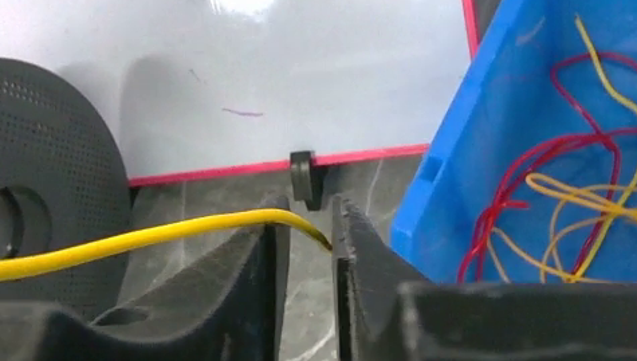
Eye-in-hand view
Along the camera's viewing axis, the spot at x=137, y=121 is 41 centimeters out.
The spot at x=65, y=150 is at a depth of 37 centimeters.
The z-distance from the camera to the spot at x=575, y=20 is 35 centimeters.
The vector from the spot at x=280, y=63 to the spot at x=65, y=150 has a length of 15 centimeters.
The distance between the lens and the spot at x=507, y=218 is 34 centimeters.
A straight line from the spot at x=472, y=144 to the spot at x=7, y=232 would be 27 centimeters long.
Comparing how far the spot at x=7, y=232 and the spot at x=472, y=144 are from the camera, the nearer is the spot at x=472, y=144.
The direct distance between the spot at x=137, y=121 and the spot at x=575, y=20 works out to 30 centimeters.
